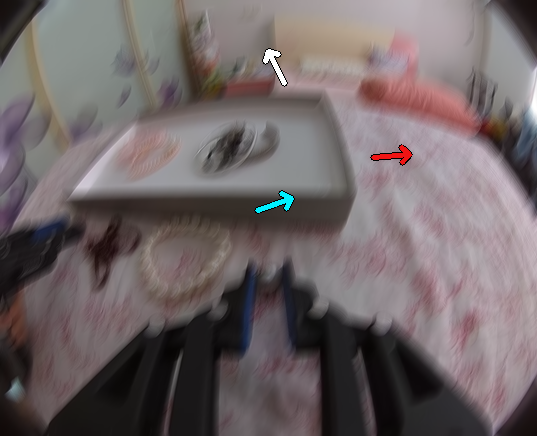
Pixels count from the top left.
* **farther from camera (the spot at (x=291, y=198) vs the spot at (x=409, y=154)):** The spot at (x=409, y=154).
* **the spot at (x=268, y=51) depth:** 60.2 in.
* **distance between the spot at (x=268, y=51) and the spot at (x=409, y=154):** 80.4 in.
